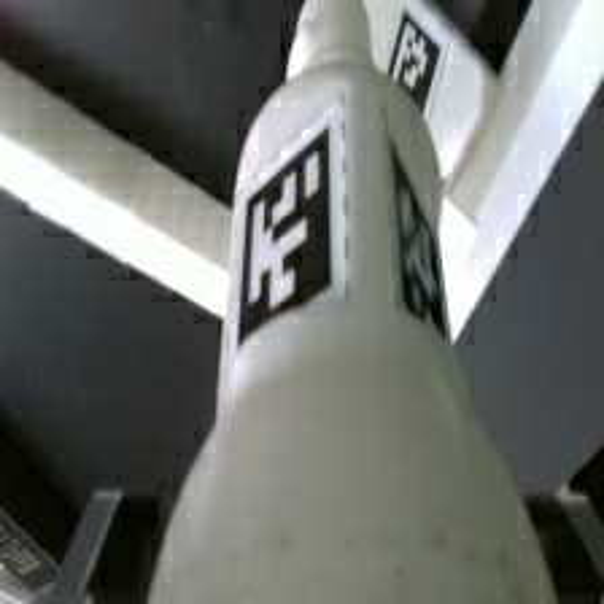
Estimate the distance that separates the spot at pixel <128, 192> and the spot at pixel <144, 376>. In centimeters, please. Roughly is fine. around 12 cm
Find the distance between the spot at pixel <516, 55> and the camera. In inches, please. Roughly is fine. around 8 in
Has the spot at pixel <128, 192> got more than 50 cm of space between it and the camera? nope
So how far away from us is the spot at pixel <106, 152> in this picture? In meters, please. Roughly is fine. around 0.23 m
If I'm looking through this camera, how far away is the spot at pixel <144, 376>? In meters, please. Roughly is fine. around 0.31 m
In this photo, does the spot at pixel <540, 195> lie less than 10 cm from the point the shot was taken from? nope
